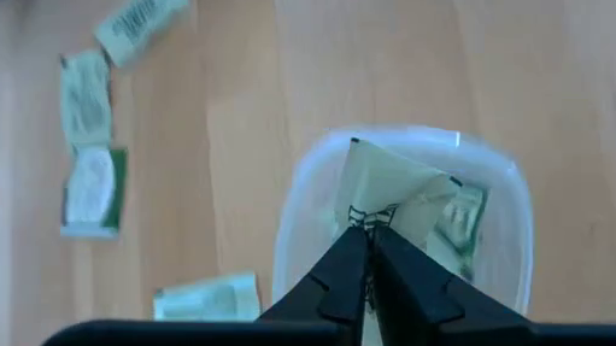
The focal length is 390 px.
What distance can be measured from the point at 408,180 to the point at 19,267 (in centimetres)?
25.0

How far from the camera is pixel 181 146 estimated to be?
22.3cm

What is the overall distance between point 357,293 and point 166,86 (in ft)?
0.660

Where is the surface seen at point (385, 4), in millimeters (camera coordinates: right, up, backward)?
(40, 86, -197)

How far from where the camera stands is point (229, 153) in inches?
8.37

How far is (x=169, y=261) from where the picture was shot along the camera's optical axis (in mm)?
214

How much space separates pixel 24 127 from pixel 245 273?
0.182m

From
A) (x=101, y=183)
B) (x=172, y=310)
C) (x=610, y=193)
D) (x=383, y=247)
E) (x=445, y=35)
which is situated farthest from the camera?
(x=101, y=183)

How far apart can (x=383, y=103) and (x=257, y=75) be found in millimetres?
71

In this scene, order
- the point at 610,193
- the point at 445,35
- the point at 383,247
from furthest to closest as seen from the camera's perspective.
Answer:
1. the point at 445,35
2. the point at 610,193
3. the point at 383,247

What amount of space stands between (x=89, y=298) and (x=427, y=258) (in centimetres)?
21.5

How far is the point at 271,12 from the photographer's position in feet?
0.713

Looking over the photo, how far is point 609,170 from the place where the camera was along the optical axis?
0.155 m

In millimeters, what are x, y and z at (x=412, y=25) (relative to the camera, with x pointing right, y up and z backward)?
(52, 73, -191)

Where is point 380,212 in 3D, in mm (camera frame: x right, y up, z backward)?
(21, -12, -113)

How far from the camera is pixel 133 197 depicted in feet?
0.748

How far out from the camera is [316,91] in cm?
20.2

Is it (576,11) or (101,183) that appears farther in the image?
(101,183)

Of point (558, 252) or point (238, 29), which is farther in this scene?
point (238, 29)

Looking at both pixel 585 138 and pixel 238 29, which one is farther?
pixel 238 29

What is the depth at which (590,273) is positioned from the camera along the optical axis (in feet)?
0.497

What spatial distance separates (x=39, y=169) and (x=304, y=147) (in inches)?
6.87

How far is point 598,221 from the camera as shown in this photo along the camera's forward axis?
0.153 metres
